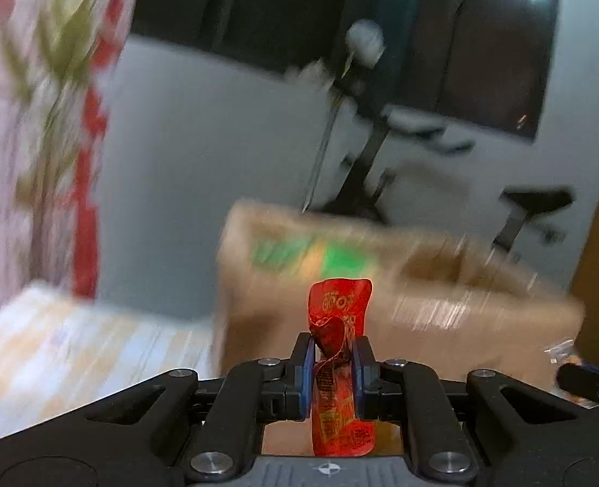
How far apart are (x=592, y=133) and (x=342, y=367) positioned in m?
1.480

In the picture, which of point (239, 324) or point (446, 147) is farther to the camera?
point (446, 147)

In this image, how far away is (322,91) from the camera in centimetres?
171.2

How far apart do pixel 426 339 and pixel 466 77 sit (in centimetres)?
161.7

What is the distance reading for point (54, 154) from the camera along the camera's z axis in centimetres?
59.1

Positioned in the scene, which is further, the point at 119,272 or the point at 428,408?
the point at 119,272

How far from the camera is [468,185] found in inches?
56.77

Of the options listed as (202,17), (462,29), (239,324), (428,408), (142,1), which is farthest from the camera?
(462,29)

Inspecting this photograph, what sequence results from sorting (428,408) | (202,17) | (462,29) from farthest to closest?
(462,29), (202,17), (428,408)

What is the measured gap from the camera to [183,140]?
1252 mm

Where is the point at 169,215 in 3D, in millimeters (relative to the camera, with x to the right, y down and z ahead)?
(-433, -92, 1300)

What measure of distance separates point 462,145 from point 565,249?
0.546m

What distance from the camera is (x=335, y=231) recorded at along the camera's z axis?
0.429 meters

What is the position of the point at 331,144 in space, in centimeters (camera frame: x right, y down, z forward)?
(14.3, -45.6, 182.5)

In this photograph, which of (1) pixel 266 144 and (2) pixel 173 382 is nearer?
(2) pixel 173 382

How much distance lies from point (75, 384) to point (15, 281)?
0.285m

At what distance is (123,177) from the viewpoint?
1116mm

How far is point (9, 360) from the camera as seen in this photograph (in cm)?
37.3

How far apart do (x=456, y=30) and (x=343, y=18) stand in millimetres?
564

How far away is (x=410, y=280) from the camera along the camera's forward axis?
1.479ft

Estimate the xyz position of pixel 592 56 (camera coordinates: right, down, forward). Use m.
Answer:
(1.066, -0.703, 1.079)

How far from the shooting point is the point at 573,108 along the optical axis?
3.801 ft
